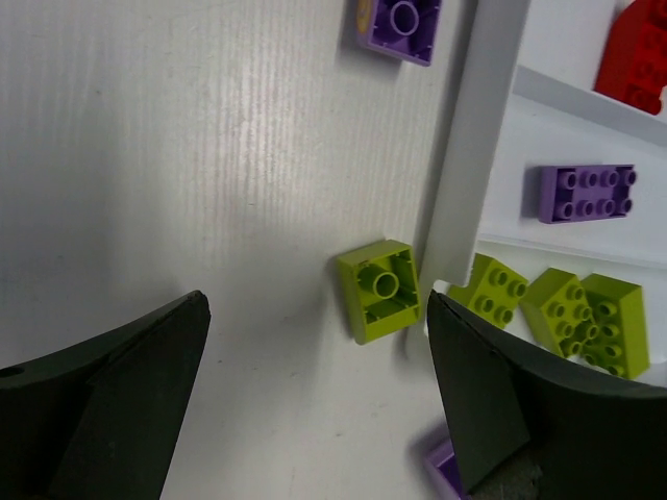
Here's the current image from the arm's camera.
(1) How far does the camera sit from the yellow-green brick located at [619, 349] (inches)?
Solution: Approx. 10.0 inches
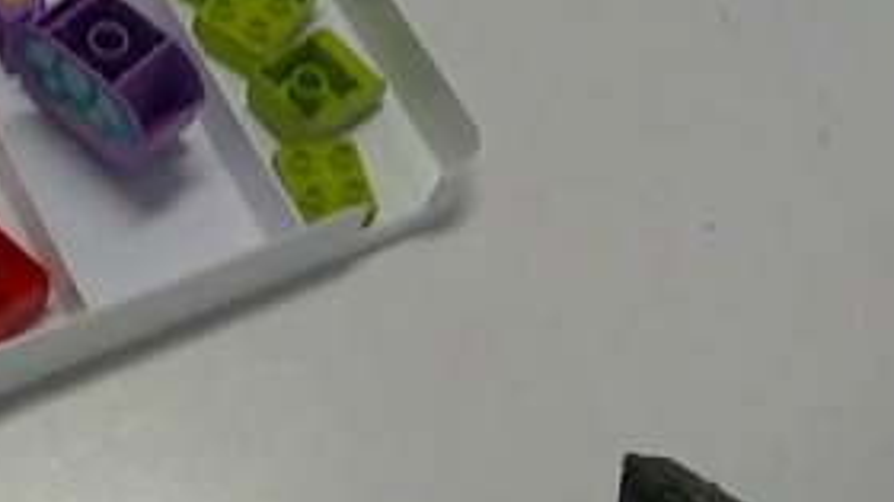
(2) How far does the camera sit from the purple lego located at [116, 81] (inches)?
Solution: Approx. 16.1 inches
